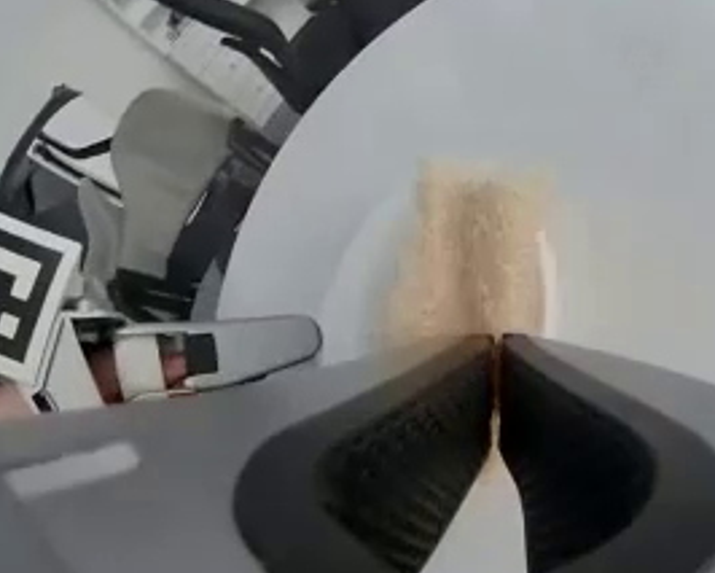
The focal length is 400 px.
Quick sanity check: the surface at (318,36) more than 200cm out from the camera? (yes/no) no
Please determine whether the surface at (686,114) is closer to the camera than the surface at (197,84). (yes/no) yes
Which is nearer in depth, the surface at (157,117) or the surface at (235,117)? surface at (235,117)
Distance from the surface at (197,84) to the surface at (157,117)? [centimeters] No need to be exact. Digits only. 167
